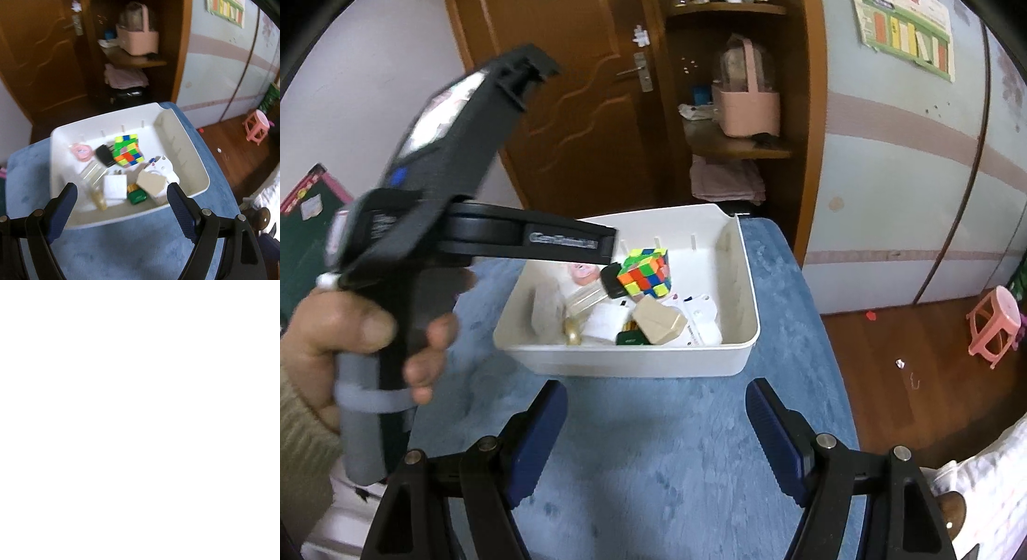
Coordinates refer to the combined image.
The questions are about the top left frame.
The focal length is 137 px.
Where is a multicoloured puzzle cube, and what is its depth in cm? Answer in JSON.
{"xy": [128, 151], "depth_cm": 29.1}
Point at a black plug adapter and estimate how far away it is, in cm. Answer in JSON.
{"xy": [104, 155], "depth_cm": 33.9}
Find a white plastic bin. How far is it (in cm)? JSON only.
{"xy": [191, 160], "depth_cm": 27.5}
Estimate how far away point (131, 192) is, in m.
0.274
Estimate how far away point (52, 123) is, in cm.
134.9
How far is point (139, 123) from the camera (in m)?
0.380
